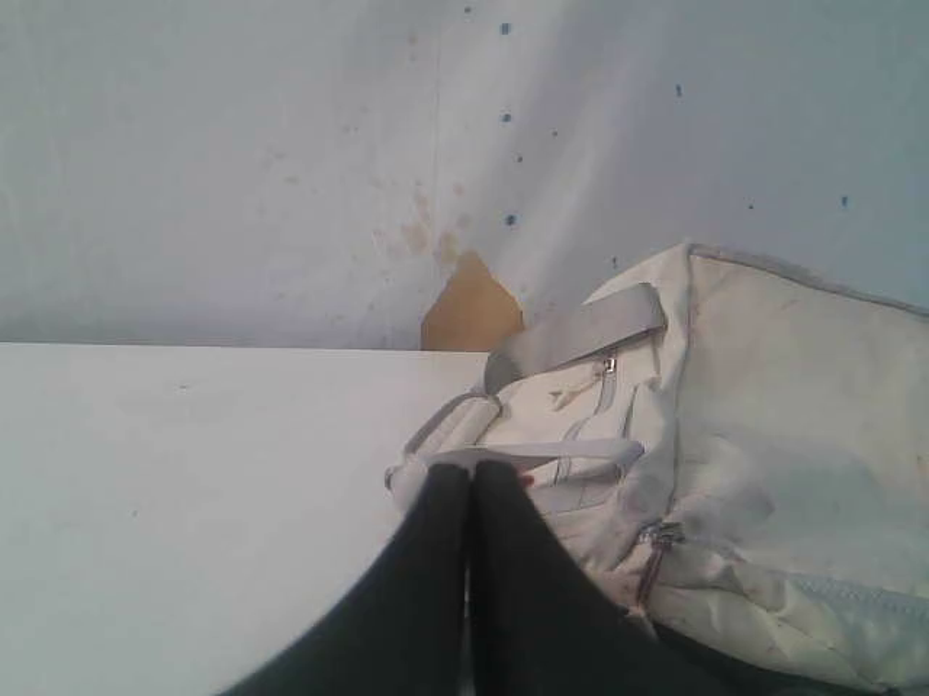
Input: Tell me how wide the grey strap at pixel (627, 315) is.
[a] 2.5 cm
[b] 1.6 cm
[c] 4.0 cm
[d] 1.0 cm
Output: c
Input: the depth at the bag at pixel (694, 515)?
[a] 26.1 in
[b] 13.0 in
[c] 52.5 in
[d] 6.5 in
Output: b
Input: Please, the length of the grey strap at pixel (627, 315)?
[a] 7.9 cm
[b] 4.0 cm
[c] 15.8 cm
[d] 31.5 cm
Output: c
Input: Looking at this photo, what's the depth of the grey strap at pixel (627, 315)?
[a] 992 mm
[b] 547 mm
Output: b
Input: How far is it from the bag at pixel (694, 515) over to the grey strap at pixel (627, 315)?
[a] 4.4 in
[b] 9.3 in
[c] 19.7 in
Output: b
